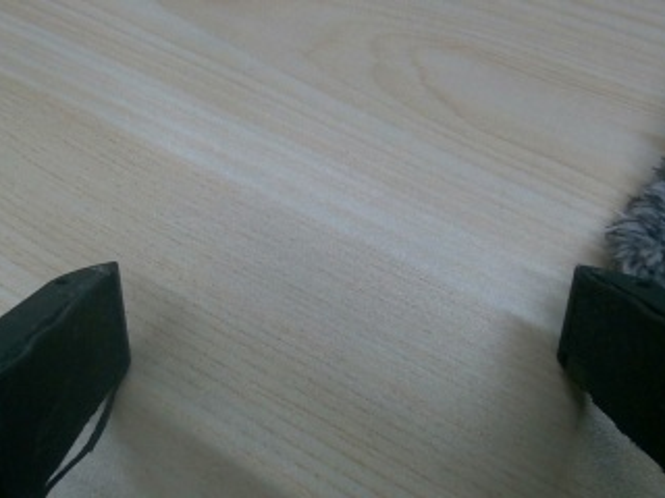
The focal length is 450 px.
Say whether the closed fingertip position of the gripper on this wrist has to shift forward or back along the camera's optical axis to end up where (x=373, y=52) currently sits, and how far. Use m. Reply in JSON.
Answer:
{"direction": "forward", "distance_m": 0.029}

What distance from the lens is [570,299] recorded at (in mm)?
84

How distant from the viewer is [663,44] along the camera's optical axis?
5.91 inches

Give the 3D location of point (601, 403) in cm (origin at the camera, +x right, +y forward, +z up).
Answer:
(4.5, 7.9, -2.6)

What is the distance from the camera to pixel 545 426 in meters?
0.094

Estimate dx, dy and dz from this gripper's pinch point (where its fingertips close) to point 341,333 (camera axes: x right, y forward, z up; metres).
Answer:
(0.001, -0.013, -0.012)

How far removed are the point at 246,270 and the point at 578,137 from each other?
0.099 metres

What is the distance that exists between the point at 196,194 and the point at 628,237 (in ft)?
0.332

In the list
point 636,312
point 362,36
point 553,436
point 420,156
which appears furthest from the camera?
point 362,36

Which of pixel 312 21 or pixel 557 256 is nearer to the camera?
pixel 557 256

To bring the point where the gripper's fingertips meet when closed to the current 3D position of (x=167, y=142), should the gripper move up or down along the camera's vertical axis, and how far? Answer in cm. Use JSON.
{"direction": "up", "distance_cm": 3.6}

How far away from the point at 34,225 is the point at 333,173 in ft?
0.251

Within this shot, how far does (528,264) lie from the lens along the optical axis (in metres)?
0.111

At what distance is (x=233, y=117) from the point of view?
127 millimetres

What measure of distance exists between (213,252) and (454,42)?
102mm

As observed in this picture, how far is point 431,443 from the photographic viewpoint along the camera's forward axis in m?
0.091

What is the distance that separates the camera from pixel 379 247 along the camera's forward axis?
110 mm

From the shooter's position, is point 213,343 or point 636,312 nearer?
point 636,312

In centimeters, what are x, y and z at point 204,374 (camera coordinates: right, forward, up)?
(-2.7, 9.4, -2.7)

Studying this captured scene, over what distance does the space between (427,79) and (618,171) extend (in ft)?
0.190

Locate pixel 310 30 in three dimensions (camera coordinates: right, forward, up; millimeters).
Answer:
(-7, 145, 71)

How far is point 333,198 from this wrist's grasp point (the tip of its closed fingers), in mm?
20

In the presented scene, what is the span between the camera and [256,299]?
10.2 cm

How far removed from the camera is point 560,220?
117mm

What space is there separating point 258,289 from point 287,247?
0.041 ft

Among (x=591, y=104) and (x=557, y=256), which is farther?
(x=591, y=104)

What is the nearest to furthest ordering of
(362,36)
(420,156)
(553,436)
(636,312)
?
(636,312)
(553,436)
(420,156)
(362,36)
